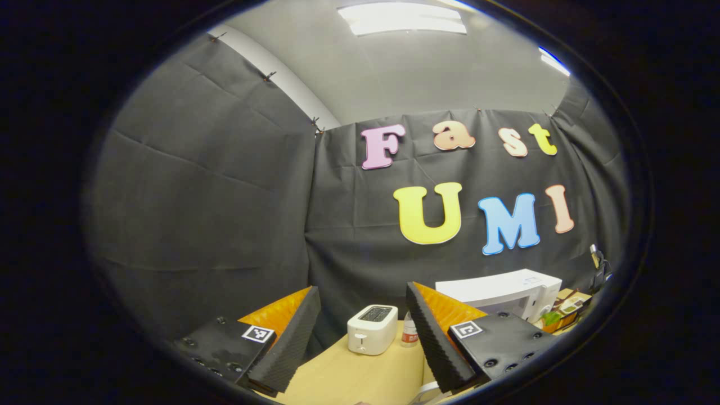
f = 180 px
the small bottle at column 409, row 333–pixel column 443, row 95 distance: 2828 millimetres.
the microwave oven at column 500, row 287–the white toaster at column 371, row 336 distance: 459 millimetres.
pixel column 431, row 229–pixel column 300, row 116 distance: 1189 millimetres.
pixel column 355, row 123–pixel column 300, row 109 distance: 450 millimetres.
